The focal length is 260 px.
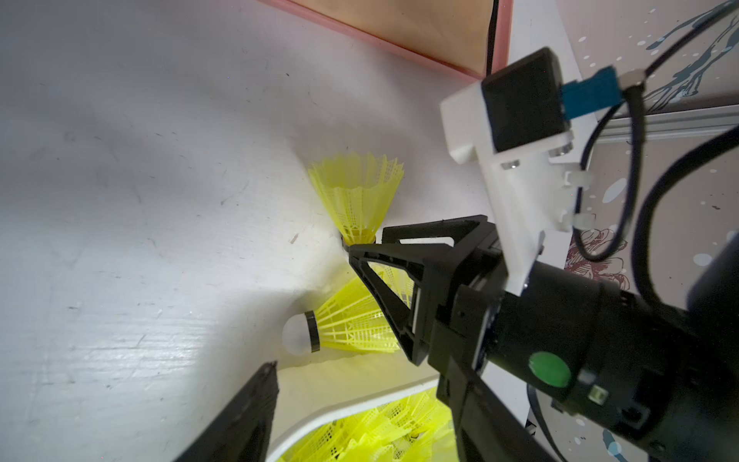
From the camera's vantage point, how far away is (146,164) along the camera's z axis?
12.7cm

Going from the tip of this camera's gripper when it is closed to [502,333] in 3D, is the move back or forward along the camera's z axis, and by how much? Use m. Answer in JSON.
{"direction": "forward", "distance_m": 0.018}

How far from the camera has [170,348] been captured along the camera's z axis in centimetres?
14.5

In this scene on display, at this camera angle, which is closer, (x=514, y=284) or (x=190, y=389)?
(x=514, y=284)

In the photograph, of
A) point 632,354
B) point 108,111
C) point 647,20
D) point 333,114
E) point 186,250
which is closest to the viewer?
point 632,354

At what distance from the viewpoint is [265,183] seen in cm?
16.3

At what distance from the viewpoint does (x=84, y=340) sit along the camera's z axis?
123 millimetres

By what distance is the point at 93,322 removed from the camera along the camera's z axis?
0.407ft

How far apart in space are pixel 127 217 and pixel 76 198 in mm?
18

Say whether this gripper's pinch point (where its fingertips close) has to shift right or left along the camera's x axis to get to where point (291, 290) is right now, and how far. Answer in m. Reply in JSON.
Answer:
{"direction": "left", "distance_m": 0.054}

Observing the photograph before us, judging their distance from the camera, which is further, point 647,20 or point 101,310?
point 647,20

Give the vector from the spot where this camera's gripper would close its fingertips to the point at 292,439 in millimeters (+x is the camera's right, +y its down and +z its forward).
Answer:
(-36, 47, 31)

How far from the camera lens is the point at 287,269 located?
18.1 cm

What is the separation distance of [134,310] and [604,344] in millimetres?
211

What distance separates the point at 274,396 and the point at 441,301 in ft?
0.245

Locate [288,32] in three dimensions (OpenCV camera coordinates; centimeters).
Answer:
(-4.7, -11.1, 15.8)

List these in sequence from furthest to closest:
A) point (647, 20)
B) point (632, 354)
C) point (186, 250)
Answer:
point (647, 20), point (186, 250), point (632, 354)

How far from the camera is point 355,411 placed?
15.1cm

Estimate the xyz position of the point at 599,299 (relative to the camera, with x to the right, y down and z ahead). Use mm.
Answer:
(95, 28, 105)

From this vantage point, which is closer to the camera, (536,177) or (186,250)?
(536,177)

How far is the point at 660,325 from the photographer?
0.317ft

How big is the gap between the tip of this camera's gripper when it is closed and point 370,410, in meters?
0.120

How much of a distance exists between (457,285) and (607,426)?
6.6 cm

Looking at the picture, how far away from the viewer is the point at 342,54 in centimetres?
18.2

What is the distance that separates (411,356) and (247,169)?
135mm

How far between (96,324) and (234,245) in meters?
0.069

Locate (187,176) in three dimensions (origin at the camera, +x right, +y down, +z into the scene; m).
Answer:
(-0.095, -0.025, 0.138)
